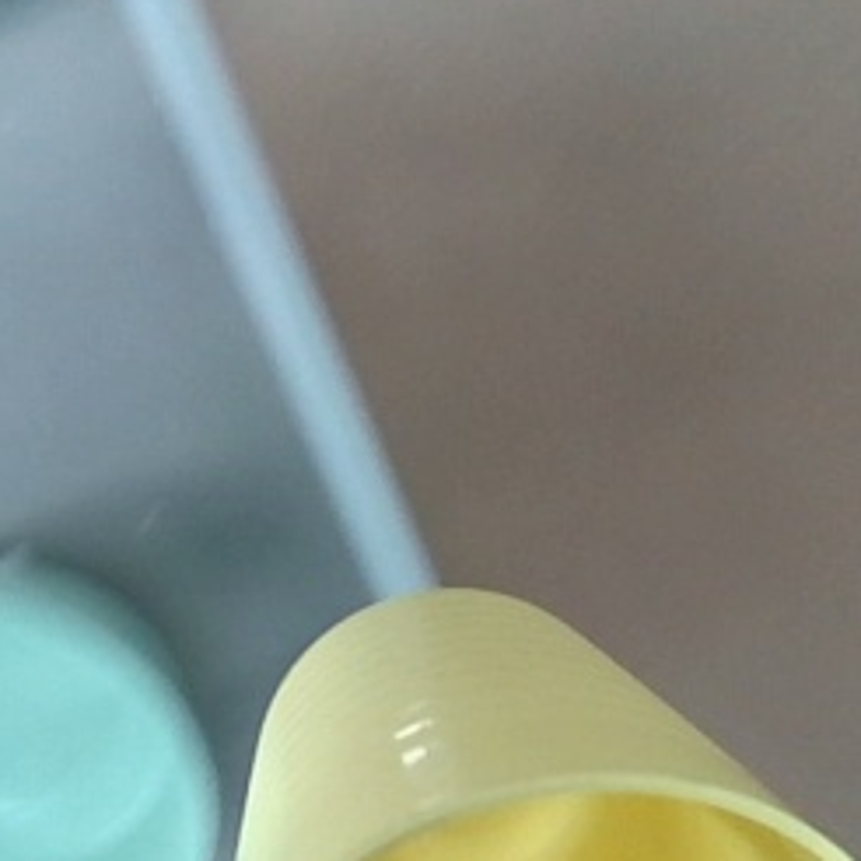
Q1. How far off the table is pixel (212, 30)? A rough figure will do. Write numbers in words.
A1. zero inches

